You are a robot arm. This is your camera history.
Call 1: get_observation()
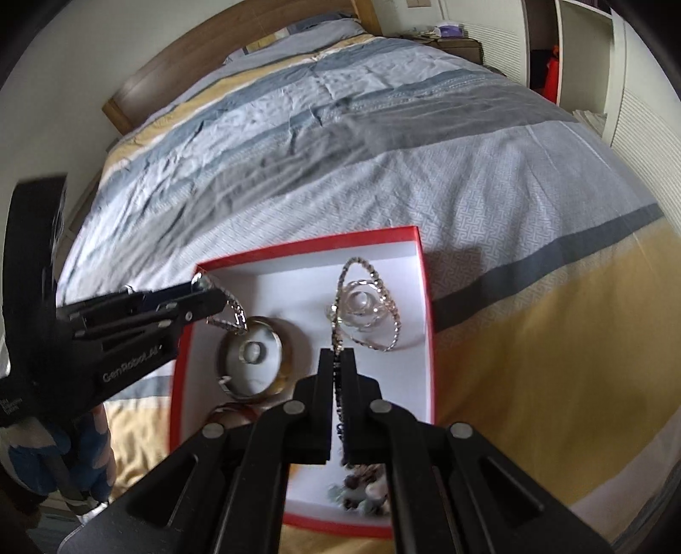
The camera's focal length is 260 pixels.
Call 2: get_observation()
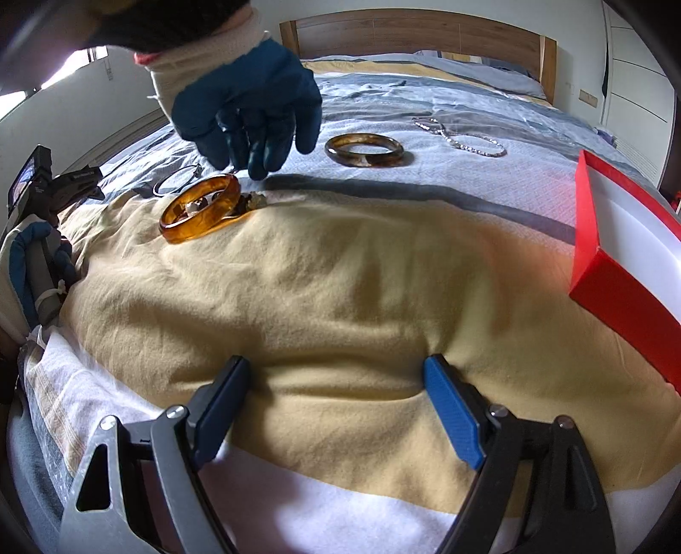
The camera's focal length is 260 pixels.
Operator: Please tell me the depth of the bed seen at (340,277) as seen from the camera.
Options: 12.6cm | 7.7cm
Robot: 12.6cm
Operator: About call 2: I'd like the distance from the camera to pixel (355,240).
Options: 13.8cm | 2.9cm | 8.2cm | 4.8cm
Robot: 13.8cm
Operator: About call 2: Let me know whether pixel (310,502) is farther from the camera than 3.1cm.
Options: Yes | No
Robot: Yes
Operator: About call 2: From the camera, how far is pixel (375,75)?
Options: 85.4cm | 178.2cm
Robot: 85.4cm
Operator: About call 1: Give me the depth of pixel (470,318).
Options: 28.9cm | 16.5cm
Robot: 16.5cm
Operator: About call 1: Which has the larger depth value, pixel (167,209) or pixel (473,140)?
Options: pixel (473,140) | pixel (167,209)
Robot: pixel (167,209)
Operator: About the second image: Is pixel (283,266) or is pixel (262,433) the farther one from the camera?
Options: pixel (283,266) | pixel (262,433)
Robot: pixel (283,266)
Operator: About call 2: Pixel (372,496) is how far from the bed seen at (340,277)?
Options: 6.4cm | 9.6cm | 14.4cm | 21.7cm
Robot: 9.6cm
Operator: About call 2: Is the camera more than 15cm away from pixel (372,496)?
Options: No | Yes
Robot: No
